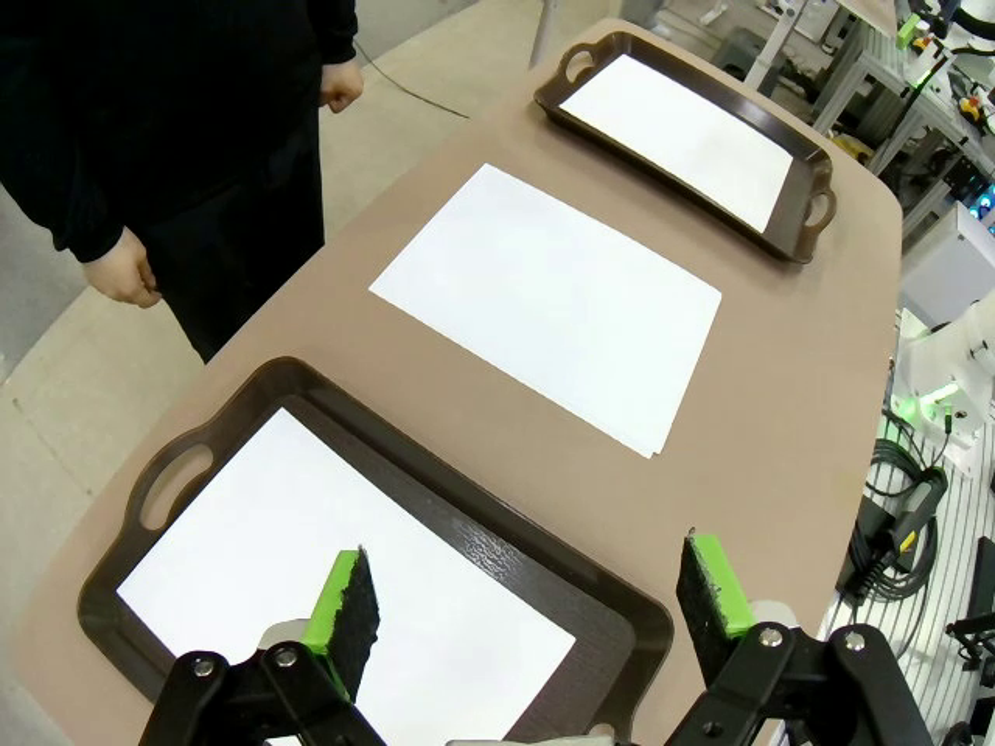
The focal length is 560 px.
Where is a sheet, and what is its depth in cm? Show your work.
Pixel: (530, 283)
Edges: (430, 222), (689, 378)
Apparent size = sqrt((689 - 430)^2 + (378 - 222)^2) = 302 px
Real size: about 29.8 cm
Distance = focal length * real size / apparent size = 560 * 29.8 / 302 = 55.3 cm
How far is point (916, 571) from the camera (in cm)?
61.6
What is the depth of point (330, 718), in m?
0.080
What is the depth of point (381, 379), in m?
0.468
